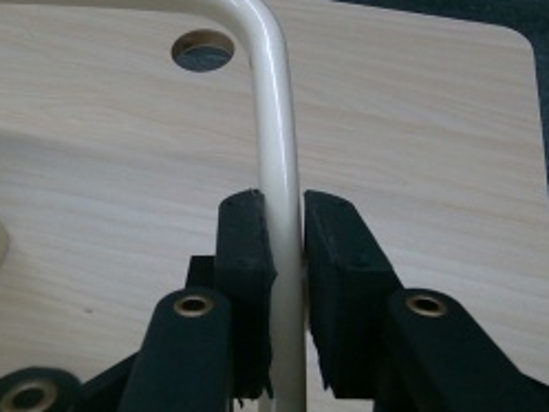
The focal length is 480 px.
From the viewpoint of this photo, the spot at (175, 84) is 34.8 cm away.
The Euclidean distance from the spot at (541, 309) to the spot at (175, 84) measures 27.4 cm.
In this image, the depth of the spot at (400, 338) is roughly 6.8 cm.
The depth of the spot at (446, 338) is 6.7 cm.
